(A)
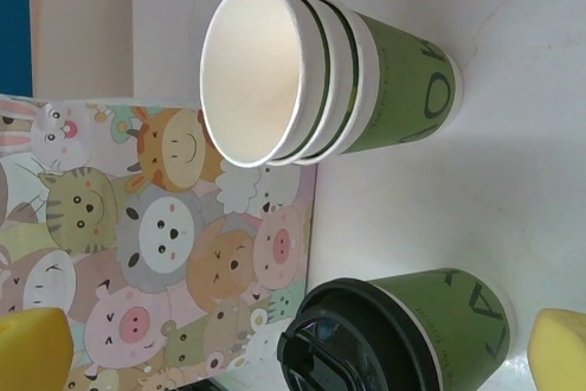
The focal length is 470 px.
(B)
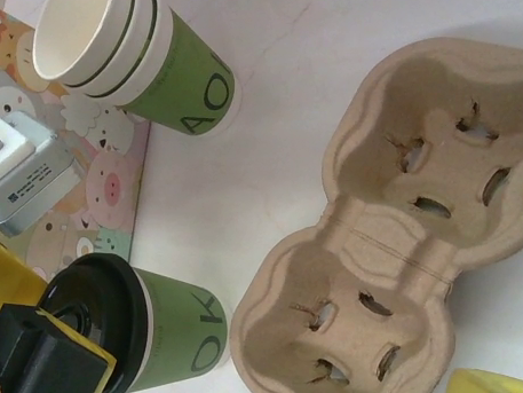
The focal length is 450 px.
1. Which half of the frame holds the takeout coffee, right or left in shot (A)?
right
